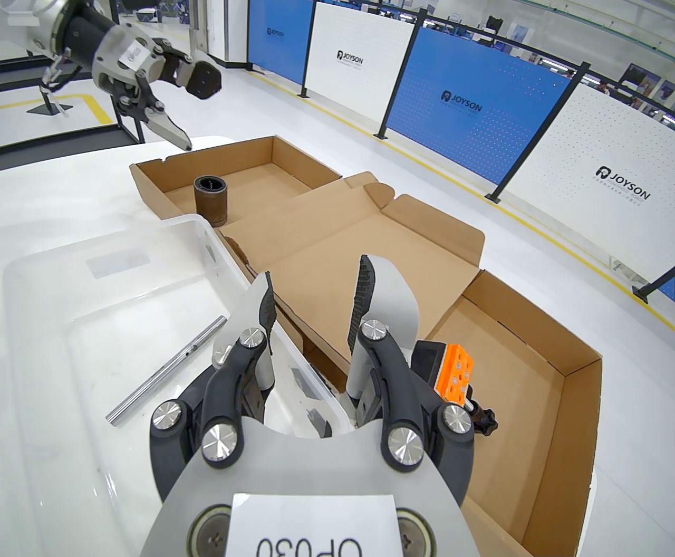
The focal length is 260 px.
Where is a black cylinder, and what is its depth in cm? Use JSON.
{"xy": [209, 188], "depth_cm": 42.9}
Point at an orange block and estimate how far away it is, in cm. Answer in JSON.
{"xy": [453, 377], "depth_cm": 24.2}
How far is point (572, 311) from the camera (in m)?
1.467
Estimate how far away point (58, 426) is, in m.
0.233
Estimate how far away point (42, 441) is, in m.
0.222
